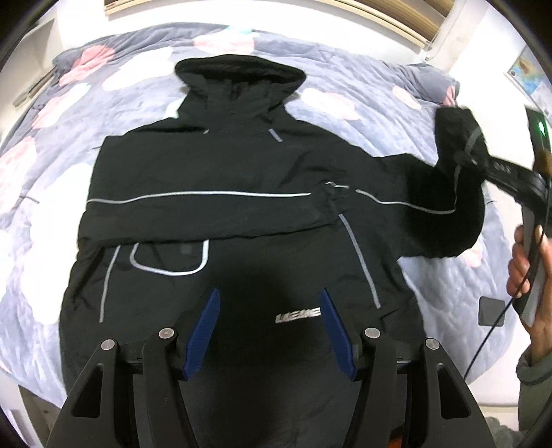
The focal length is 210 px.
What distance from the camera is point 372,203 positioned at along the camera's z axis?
341mm

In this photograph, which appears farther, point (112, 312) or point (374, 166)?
point (374, 166)

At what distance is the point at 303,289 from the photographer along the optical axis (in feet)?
0.91

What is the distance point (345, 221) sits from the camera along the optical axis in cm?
32.5

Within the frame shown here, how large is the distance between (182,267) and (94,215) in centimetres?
17.7

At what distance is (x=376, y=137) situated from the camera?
1.479 feet

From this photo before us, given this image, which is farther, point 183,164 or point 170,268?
point 183,164

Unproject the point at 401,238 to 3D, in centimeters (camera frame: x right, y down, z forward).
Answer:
(22.7, 0.7, 32.2)

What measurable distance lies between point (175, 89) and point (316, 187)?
0.43m

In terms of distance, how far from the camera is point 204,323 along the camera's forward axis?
8.6cm

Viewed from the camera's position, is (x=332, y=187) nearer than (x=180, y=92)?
Yes

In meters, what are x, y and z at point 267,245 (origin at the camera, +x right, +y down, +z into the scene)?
(-0.005, 0.015, 0.294)

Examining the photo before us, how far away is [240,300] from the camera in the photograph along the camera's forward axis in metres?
0.26

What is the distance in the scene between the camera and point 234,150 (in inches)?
13.32

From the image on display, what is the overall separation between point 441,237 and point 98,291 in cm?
59.6

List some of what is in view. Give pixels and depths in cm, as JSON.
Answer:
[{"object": "bed", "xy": [362, 103], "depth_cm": 50.0}]

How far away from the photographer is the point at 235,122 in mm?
362

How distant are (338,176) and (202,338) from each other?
1.116 feet
